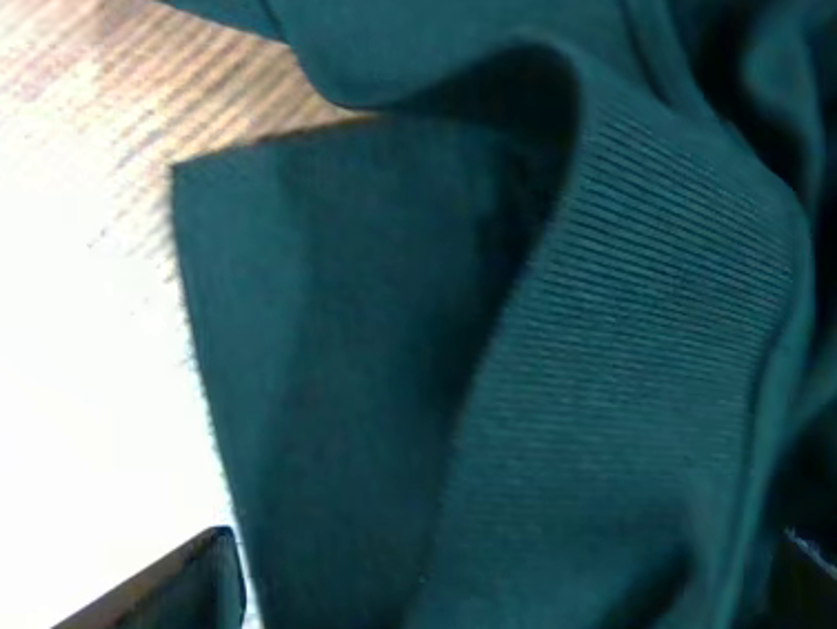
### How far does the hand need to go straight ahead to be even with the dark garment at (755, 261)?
Roughly 3.1 centimetres.

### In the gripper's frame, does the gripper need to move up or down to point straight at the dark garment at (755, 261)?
Up.

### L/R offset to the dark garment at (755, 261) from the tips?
Right by 3.6 centimetres.

